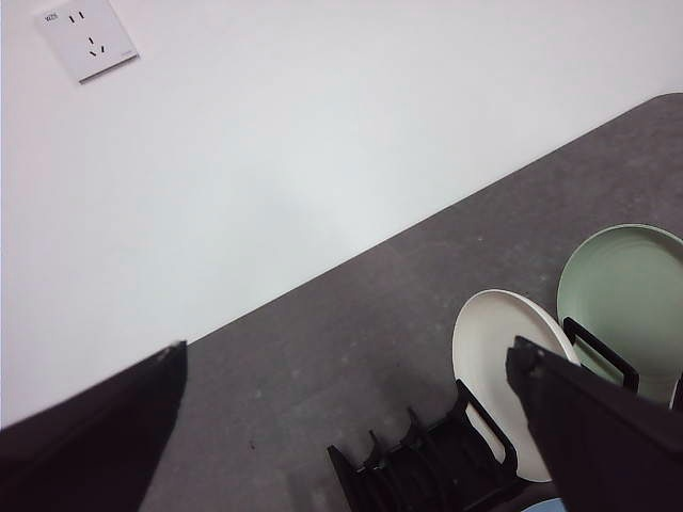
Prompt: Find the distance between the pale green plate near (630,293) and the camera.
Response: 22.6 inches

Prompt: How far off is the rack near (427,469) from whoever took this picture?
Response: 22.3 inches

Prompt: What is the true 3D distance from the rack near (427,469) to the pale green plate near (630,293)?
Response: 12.4 inches

Prompt: What's the z-distance of the spot at (94,92) from the camera?
Response: 27.5 inches

Prompt: Out of the spot at (554,366) and the spot at (342,44), which is closer in?
Response: the spot at (554,366)

